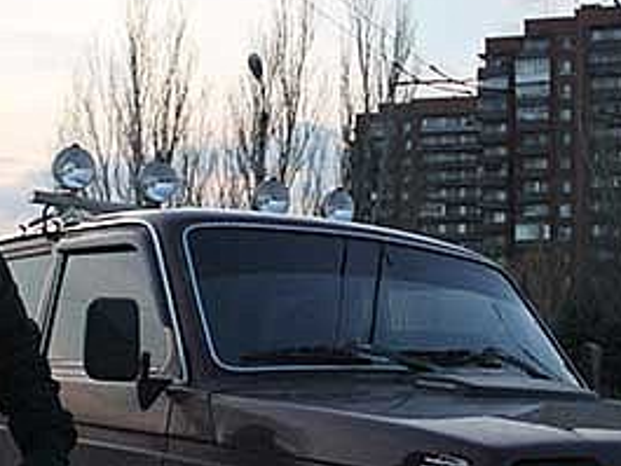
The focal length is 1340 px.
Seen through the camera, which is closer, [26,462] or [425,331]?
[26,462]

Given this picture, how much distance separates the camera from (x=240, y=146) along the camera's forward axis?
30.3 m

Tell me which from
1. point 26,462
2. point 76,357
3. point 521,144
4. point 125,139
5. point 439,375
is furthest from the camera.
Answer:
point 521,144

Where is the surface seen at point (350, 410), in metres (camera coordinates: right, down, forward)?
(0.11, 0.49, 3.65)

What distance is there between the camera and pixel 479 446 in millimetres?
3169

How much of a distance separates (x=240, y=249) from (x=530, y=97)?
76711 millimetres

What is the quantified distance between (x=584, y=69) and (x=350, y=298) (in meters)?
72.6

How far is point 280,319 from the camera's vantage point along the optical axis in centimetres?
446

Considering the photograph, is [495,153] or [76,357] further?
[495,153]

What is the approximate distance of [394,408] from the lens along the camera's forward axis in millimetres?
3719

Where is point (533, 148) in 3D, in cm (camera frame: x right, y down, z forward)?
(1268, -478, 7809)

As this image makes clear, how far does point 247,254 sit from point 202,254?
15 centimetres

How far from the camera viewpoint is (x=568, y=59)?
79.1m

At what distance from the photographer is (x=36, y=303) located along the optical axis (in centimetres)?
554

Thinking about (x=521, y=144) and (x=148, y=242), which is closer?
(x=148, y=242)

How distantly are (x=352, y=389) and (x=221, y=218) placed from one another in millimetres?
925

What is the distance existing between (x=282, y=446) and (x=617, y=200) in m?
38.7

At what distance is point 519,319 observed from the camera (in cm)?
509

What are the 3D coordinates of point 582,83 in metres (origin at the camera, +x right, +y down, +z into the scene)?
(14.55, -8.01, 73.74)

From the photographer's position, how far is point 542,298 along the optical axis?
45505mm

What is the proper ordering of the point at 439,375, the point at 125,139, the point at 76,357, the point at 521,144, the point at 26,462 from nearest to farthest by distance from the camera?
the point at 26,462
the point at 439,375
the point at 76,357
the point at 125,139
the point at 521,144

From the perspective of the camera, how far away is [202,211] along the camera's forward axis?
4.78 m

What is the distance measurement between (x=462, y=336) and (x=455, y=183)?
48473mm
